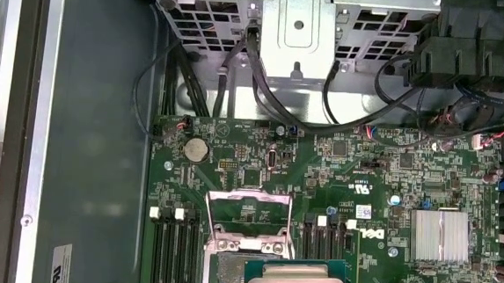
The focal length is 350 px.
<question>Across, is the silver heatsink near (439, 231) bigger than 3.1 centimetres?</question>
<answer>Yes.</answer>
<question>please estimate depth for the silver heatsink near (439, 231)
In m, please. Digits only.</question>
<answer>0.286</answer>
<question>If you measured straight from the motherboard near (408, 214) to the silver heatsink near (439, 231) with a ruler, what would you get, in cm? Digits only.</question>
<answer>2.7</answer>
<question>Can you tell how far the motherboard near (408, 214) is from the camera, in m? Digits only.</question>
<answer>0.297</answer>
